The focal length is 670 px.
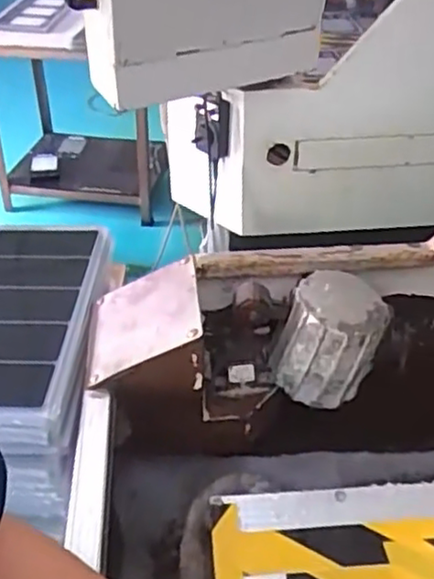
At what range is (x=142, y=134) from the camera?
2860 millimetres

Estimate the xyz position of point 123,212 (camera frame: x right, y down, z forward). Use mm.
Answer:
(-373, -308, 2620)

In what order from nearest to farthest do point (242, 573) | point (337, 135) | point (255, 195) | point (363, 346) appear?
point (242, 573)
point (363, 346)
point (337, 135)
point (255, 195)

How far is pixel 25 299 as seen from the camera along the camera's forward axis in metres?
0.787

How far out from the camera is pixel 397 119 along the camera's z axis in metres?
1.297

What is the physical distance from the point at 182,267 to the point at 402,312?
283 millimetres

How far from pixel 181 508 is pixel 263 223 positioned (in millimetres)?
764

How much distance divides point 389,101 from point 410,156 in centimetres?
13.2

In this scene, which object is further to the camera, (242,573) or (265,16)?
(265,16)

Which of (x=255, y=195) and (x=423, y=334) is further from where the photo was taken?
(x=255, y=195)

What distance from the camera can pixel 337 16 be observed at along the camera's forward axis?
204.4cm

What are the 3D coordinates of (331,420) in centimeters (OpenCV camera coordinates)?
(15.3, 17.2, 91.4)

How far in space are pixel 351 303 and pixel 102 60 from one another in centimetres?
70.2

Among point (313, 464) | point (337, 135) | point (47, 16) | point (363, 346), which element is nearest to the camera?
point (363, 346)

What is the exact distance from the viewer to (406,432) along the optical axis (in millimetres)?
959

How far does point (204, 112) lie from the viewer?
1.346 m

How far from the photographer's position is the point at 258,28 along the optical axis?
3.745ft

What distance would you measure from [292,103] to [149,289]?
27.94 inches

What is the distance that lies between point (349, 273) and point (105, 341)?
27.5 centimetres

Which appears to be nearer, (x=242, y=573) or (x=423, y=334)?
(x=242, y=573)

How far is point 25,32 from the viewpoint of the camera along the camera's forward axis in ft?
8.061

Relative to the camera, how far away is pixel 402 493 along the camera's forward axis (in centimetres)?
66.7

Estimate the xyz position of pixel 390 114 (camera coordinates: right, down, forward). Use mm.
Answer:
(343, -345, 1294)
